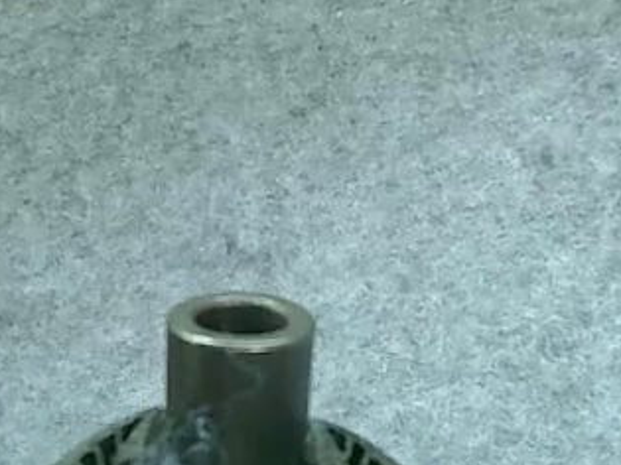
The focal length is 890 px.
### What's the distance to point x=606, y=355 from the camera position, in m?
Approx. 0.234 metres.

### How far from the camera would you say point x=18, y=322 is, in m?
Approx. 0.251 metres.

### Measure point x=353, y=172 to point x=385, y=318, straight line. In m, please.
Approx. 0.050 metres.

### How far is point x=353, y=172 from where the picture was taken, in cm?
Approx. 27.0 centimetres.

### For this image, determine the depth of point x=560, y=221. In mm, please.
Approx. 256 millimetres.

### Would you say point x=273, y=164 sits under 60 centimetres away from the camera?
Yes.

